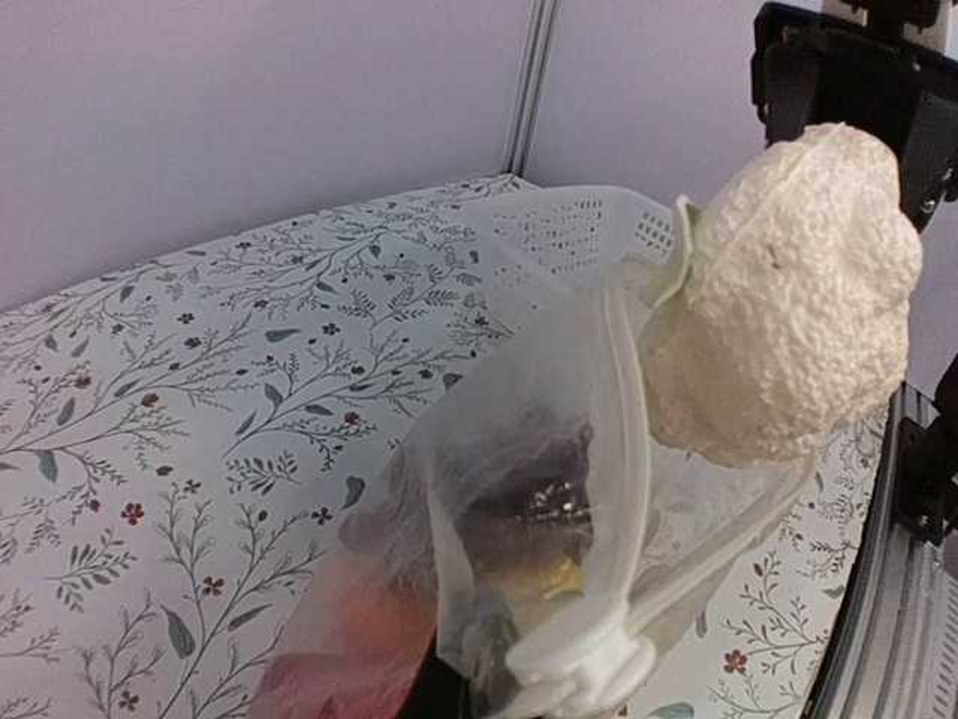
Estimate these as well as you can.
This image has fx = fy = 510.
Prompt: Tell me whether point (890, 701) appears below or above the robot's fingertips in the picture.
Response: Below

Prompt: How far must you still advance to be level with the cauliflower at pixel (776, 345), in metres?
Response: Around 0.021 m

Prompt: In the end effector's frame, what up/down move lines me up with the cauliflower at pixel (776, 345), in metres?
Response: Up 0.049 m

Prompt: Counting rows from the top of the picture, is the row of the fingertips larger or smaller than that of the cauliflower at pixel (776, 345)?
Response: Larger

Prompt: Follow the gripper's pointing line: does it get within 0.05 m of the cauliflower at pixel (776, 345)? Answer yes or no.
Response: No

